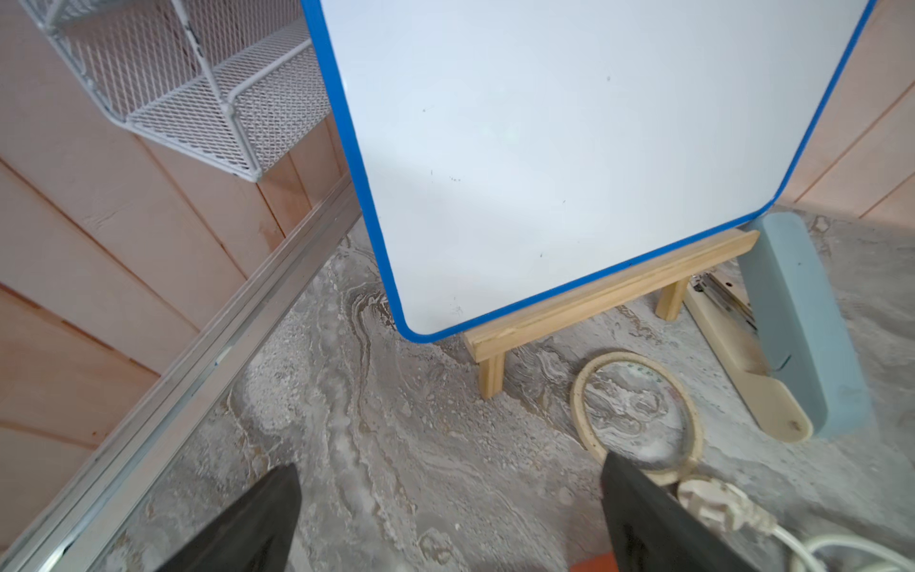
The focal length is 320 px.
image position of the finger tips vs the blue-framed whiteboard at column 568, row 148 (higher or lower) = lower
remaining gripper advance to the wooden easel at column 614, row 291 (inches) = 4.8
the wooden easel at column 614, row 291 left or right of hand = right
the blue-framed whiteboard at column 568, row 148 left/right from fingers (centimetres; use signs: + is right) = 6.0
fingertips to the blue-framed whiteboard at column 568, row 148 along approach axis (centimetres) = 11.1
